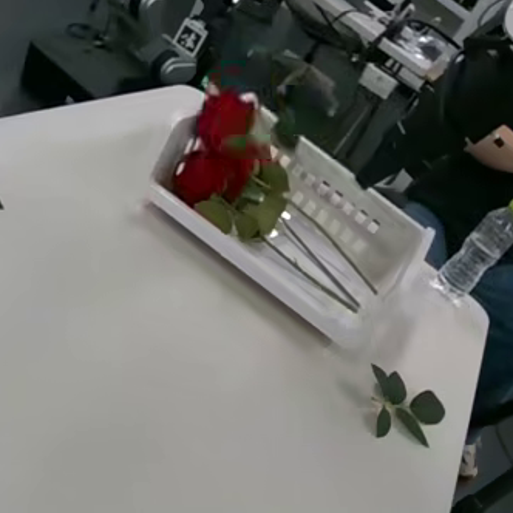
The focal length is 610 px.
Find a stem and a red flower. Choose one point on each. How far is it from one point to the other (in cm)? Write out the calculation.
Stem: pixel (264, 240), depth ≈ 85.3 cm
Red flower: pixel (221, 116), depth ≈ 77.2 cm
Gap in the image plane ≈ 15.8 cm
Depth gap = 85.3 − 77.2 = 8.1 cm
Total distance = √(gap in the image plane² + depth gap²) = √(15.8² + 8.1²) = 17.8 cm
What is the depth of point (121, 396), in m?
0.560
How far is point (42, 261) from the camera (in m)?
0.629
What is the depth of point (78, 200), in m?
0.734
